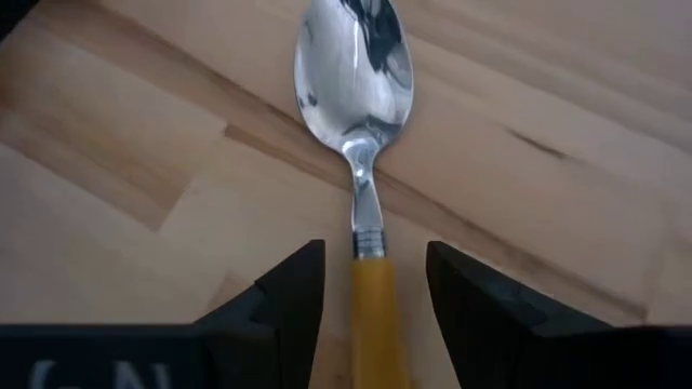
Q: The surface at <484, 95> is how far from the camera?
(1) 13.3 cm
(2) 24.8 cm
(3) 3.8 cm
(4) 7.1 cm
A: 1
Q: Is the surface at <284, 373> nearer the camera than the surface at <105, 157>, or is it the reverse?
(1) the surface at <284, 373>
(2) the surface at <105, 157>
A: 1
Q: Along the viewing direction, how far away is the surface at <414, 107>?
(1) 13.1 cm
(2) 4.0 cm
(3) 7.3 cm
(4) 23.7 cm
A: 1
Q: How much is the distance from the surface at <105, 157> to the surface at <484, 95>?
(1) 24.5 cm
(2) 14.2 cm
(3) 8.3 cm
(4) 4.8 cm
A: 2
Q: How far does the surface at <244, 193> lie from the point of view of this shot?
(1) 8.7 cm
(2) 12.3 cm
(3) 6.1 cm
A: 2
Q: The surface at <462, 182> — depth?
(1) 8.1 cm
(2) 5.2 cm
(3) 12.5 cm
A: 3
